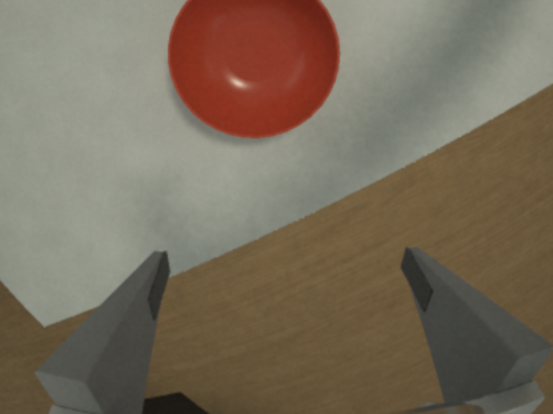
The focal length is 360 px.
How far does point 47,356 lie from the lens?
175.4 centimetres

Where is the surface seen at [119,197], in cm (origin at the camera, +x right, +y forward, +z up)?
(-21.7, 46.7, 1.0)

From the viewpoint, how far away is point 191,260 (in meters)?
0.520

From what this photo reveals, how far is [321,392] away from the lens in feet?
6.140

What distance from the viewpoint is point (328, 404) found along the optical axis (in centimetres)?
194.6

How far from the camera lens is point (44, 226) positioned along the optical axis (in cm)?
49.0

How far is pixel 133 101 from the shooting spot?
15.93 inches

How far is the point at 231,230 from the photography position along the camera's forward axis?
0.496 m

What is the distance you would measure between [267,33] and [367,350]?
66.33 inches

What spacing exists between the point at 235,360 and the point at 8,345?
1.476m

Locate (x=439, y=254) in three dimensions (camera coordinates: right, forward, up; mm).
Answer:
(686, 1421, -214)

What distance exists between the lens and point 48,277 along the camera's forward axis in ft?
1.774

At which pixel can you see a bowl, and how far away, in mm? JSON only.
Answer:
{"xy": [253, 53], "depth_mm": 380}

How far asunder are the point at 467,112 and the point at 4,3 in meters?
0.638

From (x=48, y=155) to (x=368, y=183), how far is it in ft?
1.455
